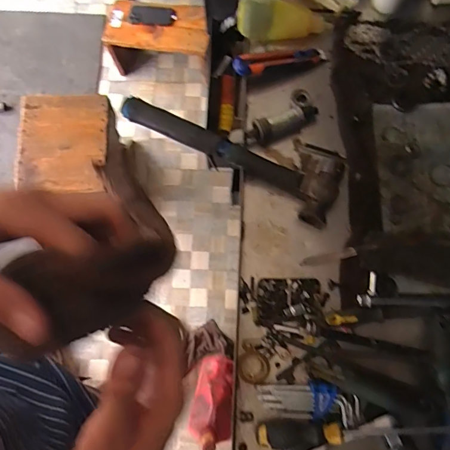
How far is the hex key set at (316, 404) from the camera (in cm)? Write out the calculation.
Edge pixels: (256, 389), (360, 409)
Physical span across the line of sight ≈ 13.6 cm
Span in the image = sqrt((360 - 256)^2 + (409 - 389)^2) = 106 px
Focal length ≈ 380 px
Depth = focal length * physical span / span in the image = 380 * 13.6 / 106 = 48.8 cm
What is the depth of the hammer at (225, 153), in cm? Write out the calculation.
Edge pixels: (126, 97), (335, 201)
Physical span across the line of sight ≈ 35.2 cm
Span in the image = sqrt((335 - 126)^2 + (201 - 97)^2) = 233 px
Depth = focal length * physical span / span in the image = 380 * 35.2 / 233 = 57.4 cm
